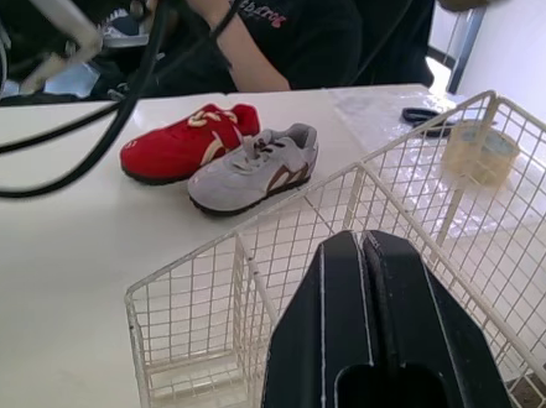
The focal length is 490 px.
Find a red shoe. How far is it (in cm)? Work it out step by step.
Pixel: (164, 156)
Edge pixels: (127, 174), (256, 114)
Size in the image = √((256 − 127)² + (174 − 114)²) = 142 px
Physical size ≈ 16.4 cm
Depth = focal length × physical size / size in the image = 490 × 16.4 / 142 = 56.6 cm
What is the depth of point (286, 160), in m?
0.536
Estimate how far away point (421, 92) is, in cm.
86.8
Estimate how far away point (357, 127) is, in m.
0.722
